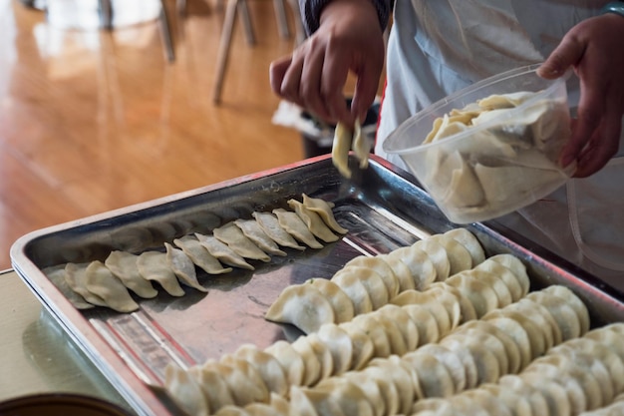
Please tell me the depth of the row of dumplings at pixel x=195, y=256 as seen from the camera. (in metres) Leave out the unit. Answer: 1.48
Please tell me the depth of the uncooked dumpling at pixel x=301, y=308 as seen from the camera. (in metres) Leave out the unit. Answer: 1.38
Please tell me the depth of the spot at x=101, y=272 as seen from the camera. (in metres) Leave out the unit. Answer: 1.44
Please tell me the depth of the spot at x=533, y=285 as seen from the camera. (in metres) Leave out the unit. Answer: 1.44
Please tell me the depth of the spot at x=12, y=349 as seen from the camera. (in metres) Leave out the unit. Answer: 1.33
Please tell me the depth of the spot at x=583, y=35 as seen from the camera. (in metres) Leave out the unit. Answer: 1.36
distance the uncooked dumpling at pixel x=301, y=308 and the row of dumplings at pixel x=195, y=256
(in metres) Leave out the unit. Answer: 0.17
